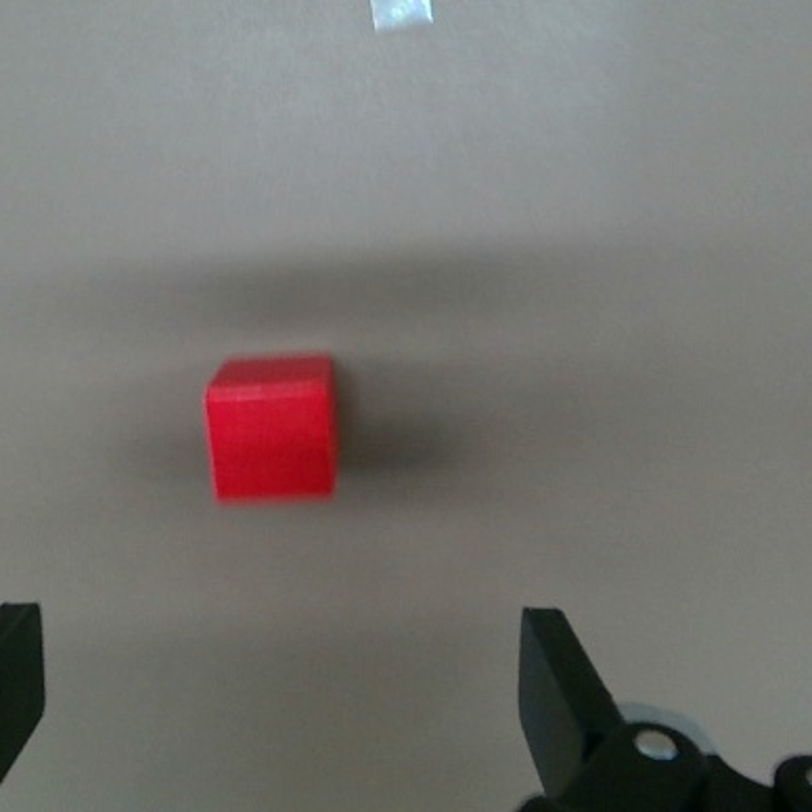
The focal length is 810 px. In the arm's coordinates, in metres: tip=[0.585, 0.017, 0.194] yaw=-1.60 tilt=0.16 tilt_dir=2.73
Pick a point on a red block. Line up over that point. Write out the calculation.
Red block: at (271, 404)
Spot straight below the gripper: (335, 364)
Offset right in the image ≈ -0.024 m
Offset up in the image ≈ -0.008 m
Image right, in the arm's axes = (cos(yaw), sin(yaw)) = (cos(-1.60), sin(-1.60)) = (-0.029, -1.000)
Image up, in the arm's axes = (-sin(yaw), cos(yaw)) = (1.000, -0.029)
Move = offset right × image right + offset up × image up = -0.024 × (-0.029, -1.000) + (-0.008) × (1.000, -0.029) = (-0.007, 0.024) m
Goal = tip + move = (0.585, 0.017) + (-0.007, 0.024) = (0.578, 0.041) m
Distance to move = √((-0.007)² + 0.024²) = 0.025 m
Lined up already (within 0.02 m)? 0.025 ≥ 0.02, so no
